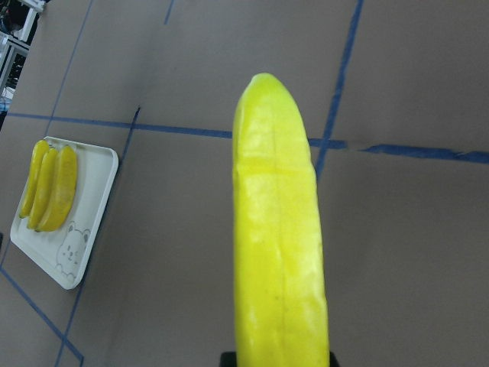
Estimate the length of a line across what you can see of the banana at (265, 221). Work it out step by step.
Actual span ≈ 3.1 cm
Opposite edges: (234, 223), (318, 219)
Apparent span = √((318 - 234)² + (223 - 219)²) = 84 px
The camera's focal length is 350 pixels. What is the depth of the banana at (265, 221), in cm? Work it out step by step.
Depth = focal length · actual span / apparent span = 350 · 3.1 / 84 = 12.9 cm
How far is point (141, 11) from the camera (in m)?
0.748
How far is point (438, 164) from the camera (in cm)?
31.4
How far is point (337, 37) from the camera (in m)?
0.416
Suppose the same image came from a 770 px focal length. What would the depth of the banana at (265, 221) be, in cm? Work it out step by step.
Depth = focal length · actual span / apparent span = 770 · 3.1 / 84 = 28.4 cm
